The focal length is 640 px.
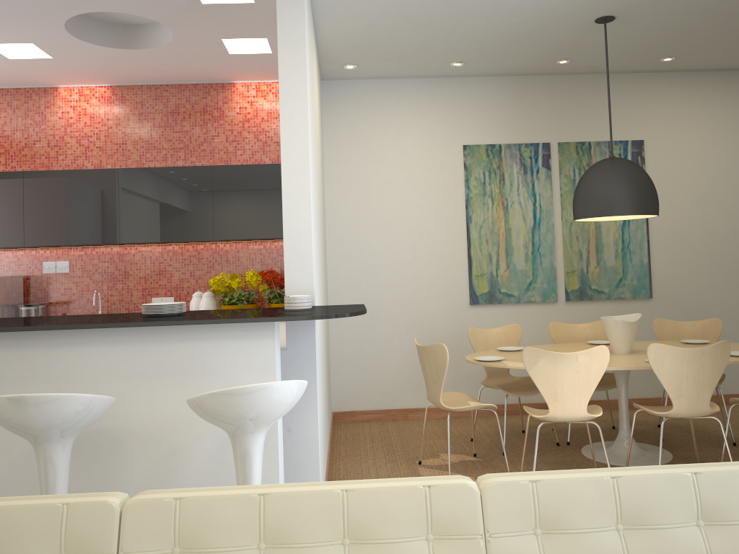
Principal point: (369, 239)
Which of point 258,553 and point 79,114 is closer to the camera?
point 258,553

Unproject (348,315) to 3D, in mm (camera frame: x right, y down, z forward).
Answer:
(-94, 336, 2812)

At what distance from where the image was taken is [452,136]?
6.03 metres

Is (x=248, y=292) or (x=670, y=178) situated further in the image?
(x=670, y=178)

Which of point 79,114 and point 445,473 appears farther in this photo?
point 79,114

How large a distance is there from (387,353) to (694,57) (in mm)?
3858

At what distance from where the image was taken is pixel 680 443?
190 inches

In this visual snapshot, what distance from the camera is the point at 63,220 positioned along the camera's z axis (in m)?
5.52

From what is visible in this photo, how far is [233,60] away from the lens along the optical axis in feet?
17.7

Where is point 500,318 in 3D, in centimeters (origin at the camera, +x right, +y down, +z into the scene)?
(122, 74, 597)

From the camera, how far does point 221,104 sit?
5967 millimetres

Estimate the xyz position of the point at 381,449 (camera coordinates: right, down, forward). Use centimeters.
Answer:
(9, 163, 497)

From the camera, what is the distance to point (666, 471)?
144 centimetres

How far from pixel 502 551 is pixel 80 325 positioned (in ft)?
6.58

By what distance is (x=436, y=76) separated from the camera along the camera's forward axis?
6043mm

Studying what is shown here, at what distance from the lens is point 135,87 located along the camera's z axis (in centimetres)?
594

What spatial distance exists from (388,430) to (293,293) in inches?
101

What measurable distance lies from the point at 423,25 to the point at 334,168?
1696 mm

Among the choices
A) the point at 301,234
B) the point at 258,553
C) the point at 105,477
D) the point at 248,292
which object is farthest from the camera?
the point at 248,292

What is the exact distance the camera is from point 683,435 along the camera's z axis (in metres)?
5.05

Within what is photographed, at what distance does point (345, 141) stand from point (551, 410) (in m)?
3.19

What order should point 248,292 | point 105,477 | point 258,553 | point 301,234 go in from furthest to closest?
point 248,292
point 301,234
point 105,477
point 258,553

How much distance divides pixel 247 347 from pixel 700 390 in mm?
2741
